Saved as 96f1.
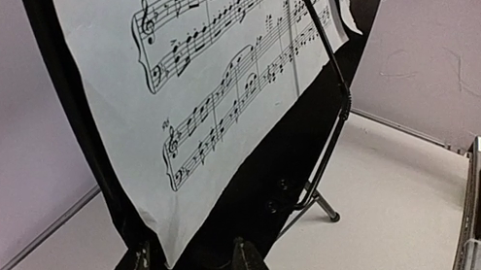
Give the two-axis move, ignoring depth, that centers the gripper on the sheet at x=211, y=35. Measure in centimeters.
It needs 0.7 cm right and 5.6 cm up.
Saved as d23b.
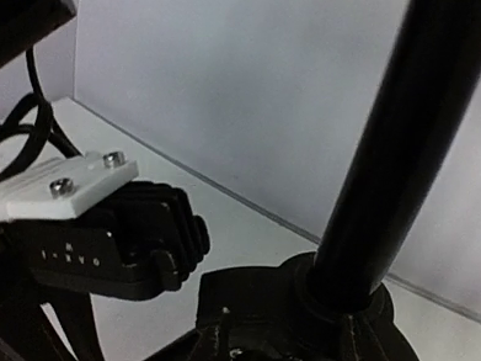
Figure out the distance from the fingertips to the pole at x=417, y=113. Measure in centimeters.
6.2 cm from the fingertips.
